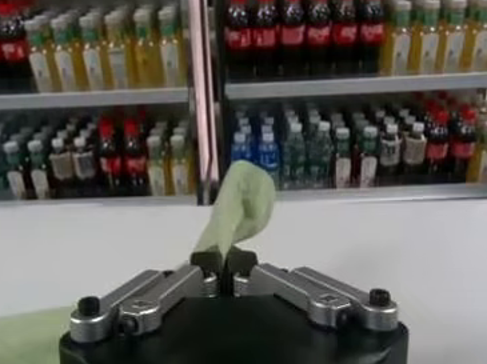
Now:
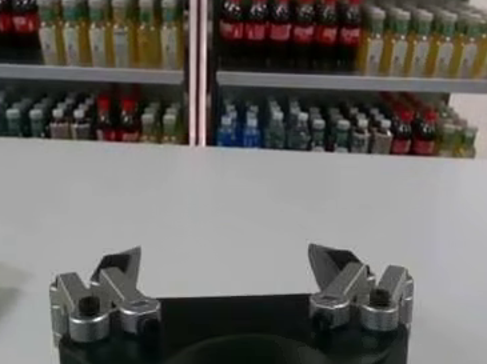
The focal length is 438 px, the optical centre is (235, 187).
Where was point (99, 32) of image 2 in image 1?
[94, 53]
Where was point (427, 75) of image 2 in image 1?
[463, 69]
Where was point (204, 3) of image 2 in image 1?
[206, 10]
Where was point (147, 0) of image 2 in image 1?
[143, 13]
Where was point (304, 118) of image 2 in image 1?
[326, 127]
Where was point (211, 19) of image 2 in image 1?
[214, 27]
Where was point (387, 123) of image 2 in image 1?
[420, 126]
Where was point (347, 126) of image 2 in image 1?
[374, 132]
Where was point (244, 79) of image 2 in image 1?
[256, 90]
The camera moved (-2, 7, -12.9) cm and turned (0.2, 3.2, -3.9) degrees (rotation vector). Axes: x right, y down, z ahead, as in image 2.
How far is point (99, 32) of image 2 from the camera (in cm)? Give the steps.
In image 1: (94, 53)
Lens distortion: small
With the camera's turn undone = (94, 53) rotated by (-0.2, -3.2, 3.9) degrees = (76, 42)
Parallax in x = 76 − 99 = -23 px
Pixels from centre = 76 − 235 = -159 px
Depth = (focal length × move right − pixels from centre × move ahead) ÷ parallax = (438 × (-2) − (-159) × (-12.9)) ÷ (-23) = (-876 − 2051.1) ÷ (-23) = -2927.1 ÷ (-23) = 127.3 cm
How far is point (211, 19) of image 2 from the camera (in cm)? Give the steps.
In image 1: (214, 27)
Lens distortion: small
With the camera's turn undone = (214, 27) rotated by (-0.2, -3.2, 3.9) degrees = (200, 26)
Parallax in x = 200 − 211 = -11 px
Pixels from centre = 200 − 235 = -35 px
Depth = (focal length × move right − pixels from centre × move ahead) ÷ parallax = (438 × (-2) − (-35) × (-12.9)) ÷ (-11) = (-876 − 451.5) ÷ (-11) = -1327.5 ÷ (-11) = 120.7 cm
